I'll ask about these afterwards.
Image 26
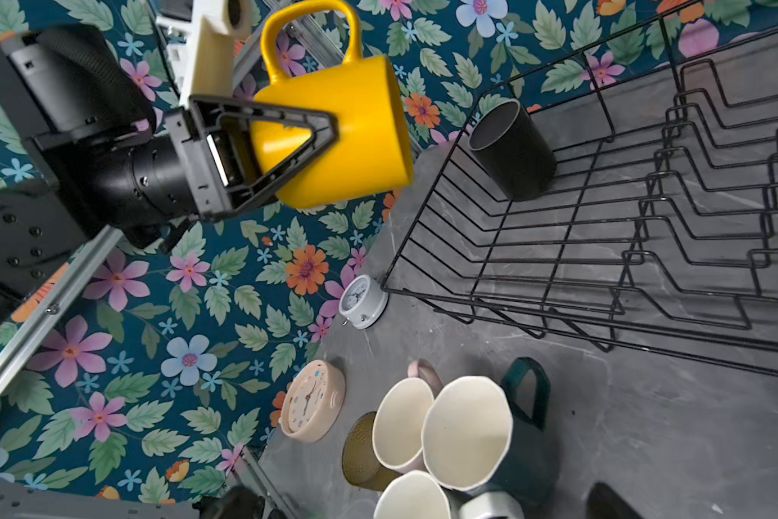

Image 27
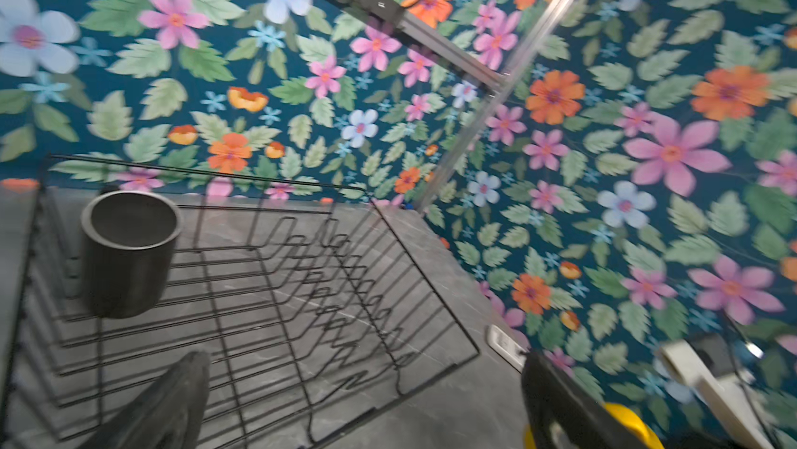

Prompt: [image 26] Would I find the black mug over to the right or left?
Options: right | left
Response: right

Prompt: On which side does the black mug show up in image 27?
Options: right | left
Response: left

